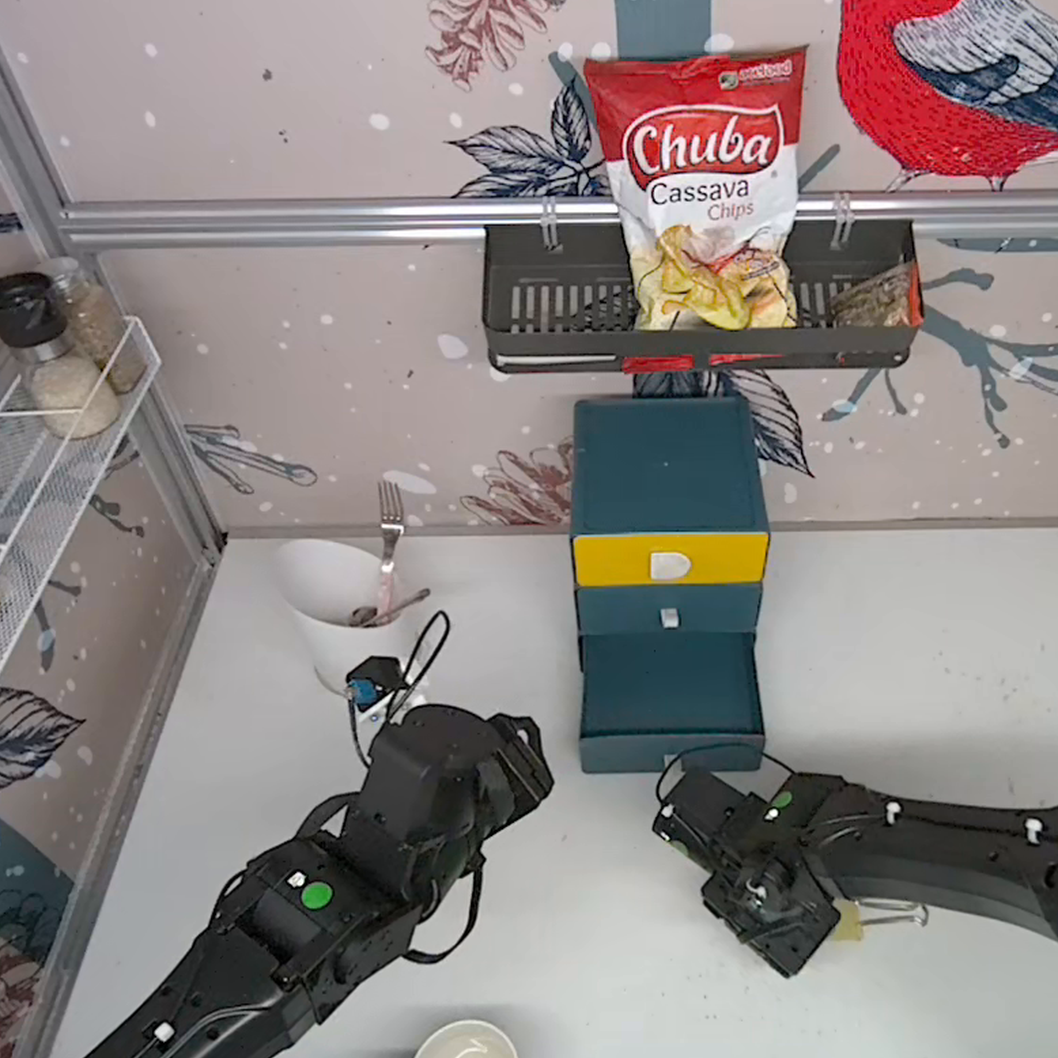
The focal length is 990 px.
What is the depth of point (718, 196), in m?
0.841
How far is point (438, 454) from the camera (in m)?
1.205
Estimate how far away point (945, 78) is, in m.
0.885
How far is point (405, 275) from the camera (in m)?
1.026
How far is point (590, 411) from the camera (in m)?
1.032
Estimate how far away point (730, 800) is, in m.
0.740
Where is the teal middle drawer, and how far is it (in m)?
(679, 607), 1.002 m
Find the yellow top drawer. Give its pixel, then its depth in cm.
(676, 558), 94.4 cm
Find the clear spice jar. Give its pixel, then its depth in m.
(95, 320), 0.863 m
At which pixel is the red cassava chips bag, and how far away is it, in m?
(703, 148), 0.819 m
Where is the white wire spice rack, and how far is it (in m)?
(21, 482), 0.842 m
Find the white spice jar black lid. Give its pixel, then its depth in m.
(27, 310), 0.786 m
